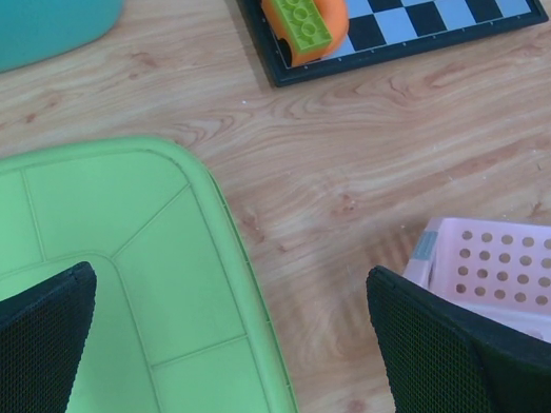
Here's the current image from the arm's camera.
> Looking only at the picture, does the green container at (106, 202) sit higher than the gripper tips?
yes
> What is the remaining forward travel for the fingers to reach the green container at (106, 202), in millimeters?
around 115 millimeters
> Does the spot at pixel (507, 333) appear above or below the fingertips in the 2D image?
below
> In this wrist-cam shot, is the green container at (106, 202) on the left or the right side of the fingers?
left
